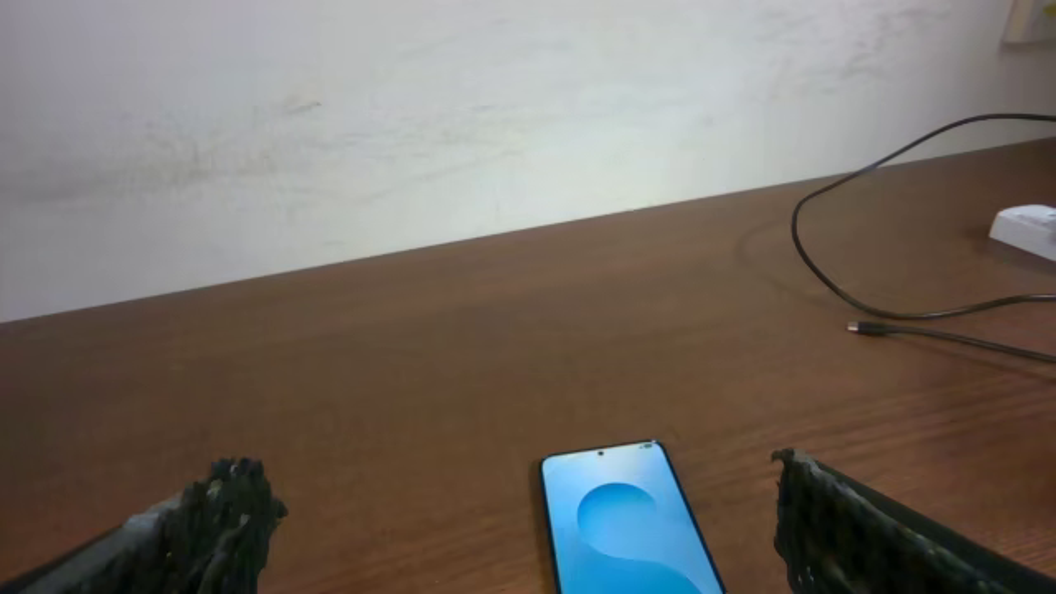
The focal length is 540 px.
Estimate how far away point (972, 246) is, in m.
0.512
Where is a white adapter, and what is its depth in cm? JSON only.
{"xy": [1025, 223], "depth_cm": 48.8}
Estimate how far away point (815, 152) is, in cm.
69.0
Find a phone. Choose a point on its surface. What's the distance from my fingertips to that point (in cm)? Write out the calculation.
Where the fingertips would meet: pixel (523, 487), depth: about 9.5 cm
Phone: pixel (629, 550), depth: about 26.7 cm
Ahead = object depth - fingertip depth = 26.7 - 9.5 = 17.2 cm
Right of the fingertips: about 5.1 cm
Down from the fingertips: about 9.2 cm
Straight-line distance = sqrt(ahead^2 + right^2 + down^2) = sqrt(17.2^2 + 5.1^2 + 9.2^2) = 20.2 cm
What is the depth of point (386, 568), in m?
0.271
